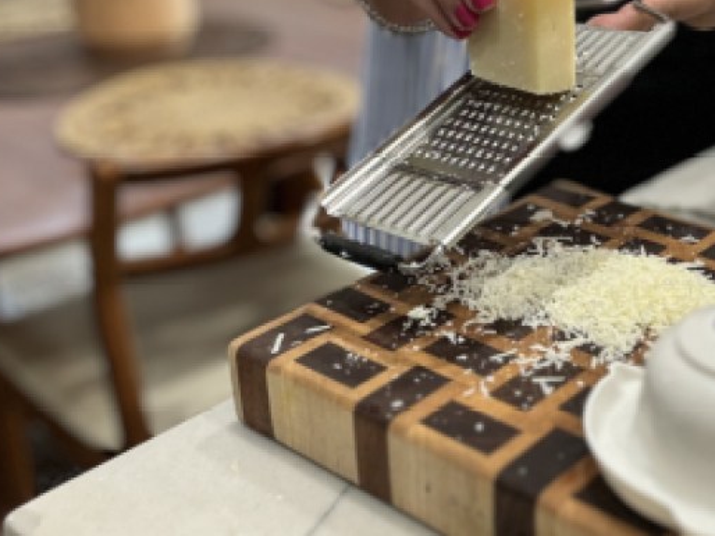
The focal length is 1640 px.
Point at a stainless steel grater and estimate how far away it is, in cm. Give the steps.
Position in the image: (477, 151)
Edge pixels: (327, 248), (672, 22)
Apparent size = sqrt((672 - 327)^2 + (248 - 22)^2) = 412 px
Real size: about 19.9 cm
Depth = focal length * real size / apparent size = 1640 * 19.9 / 412 = 79.2 cm
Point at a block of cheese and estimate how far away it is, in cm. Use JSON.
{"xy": [529, 28], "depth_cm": 77.5}
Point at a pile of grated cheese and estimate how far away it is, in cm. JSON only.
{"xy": [582, 293], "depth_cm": 73.9}
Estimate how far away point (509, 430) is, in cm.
65.2
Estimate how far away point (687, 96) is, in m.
1.10
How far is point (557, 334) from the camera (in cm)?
71.3
